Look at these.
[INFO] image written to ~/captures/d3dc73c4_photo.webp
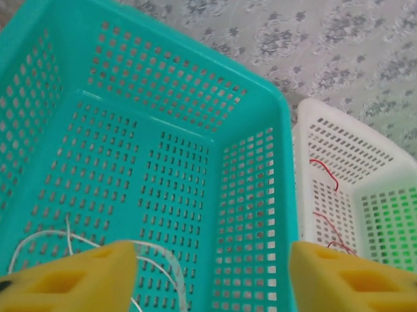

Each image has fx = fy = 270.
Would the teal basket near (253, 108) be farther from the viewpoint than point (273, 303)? Yes.
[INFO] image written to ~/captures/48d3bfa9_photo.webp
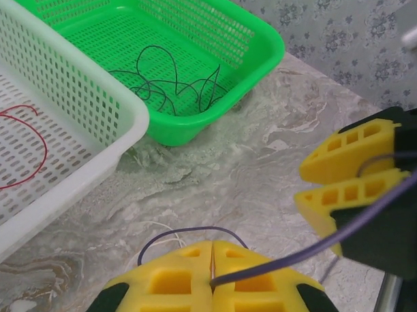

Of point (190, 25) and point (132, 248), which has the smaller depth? point (132, 248)
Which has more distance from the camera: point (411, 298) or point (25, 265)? point (411, 298)
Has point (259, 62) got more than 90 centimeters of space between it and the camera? No.
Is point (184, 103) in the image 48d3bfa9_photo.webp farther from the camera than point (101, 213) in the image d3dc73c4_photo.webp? Yes.
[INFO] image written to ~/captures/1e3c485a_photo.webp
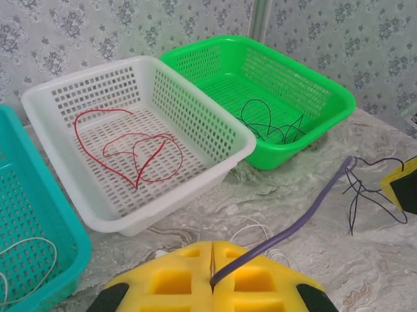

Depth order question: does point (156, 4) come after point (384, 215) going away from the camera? Yes.
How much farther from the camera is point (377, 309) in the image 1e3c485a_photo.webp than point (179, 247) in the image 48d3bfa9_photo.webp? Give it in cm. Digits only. 4.5
